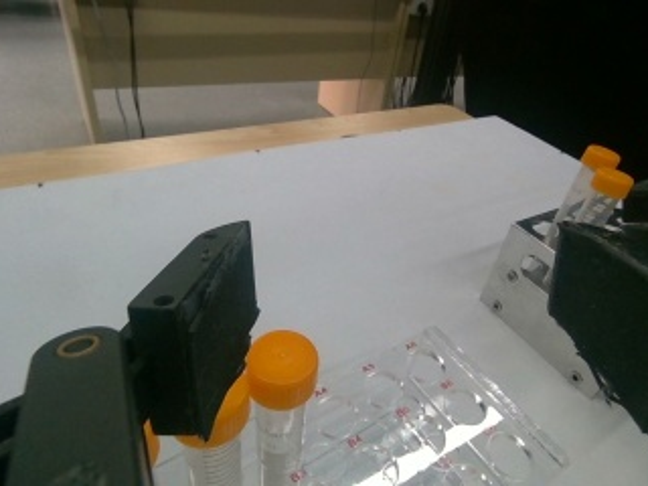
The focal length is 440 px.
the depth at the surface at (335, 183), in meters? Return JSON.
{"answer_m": 0.443}
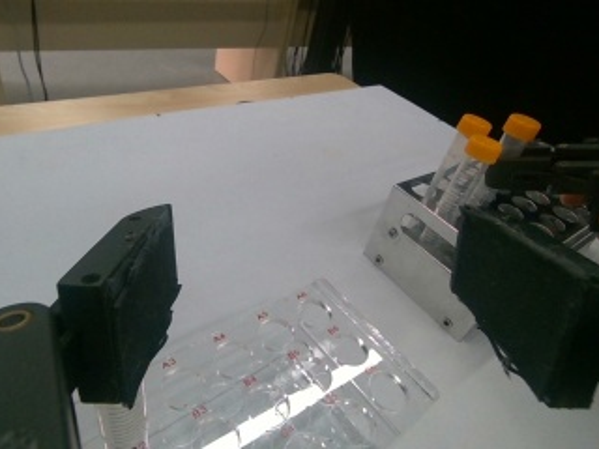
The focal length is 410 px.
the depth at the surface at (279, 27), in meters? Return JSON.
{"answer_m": 1.743}
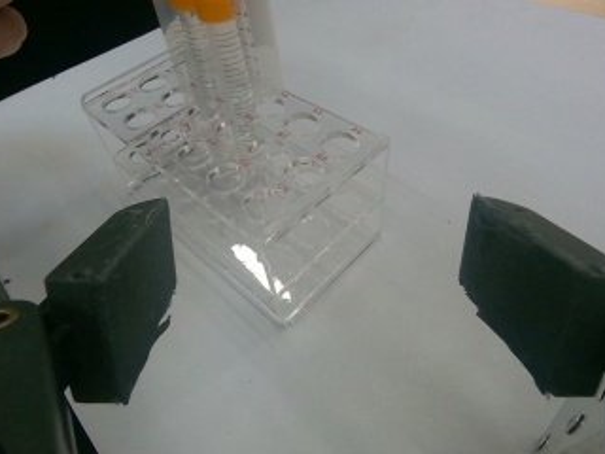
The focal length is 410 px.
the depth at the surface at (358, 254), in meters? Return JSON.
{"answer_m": 0.229}
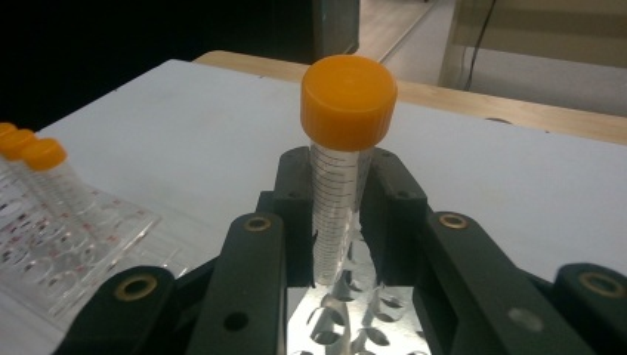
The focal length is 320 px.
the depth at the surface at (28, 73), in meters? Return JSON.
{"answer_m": 0.661}
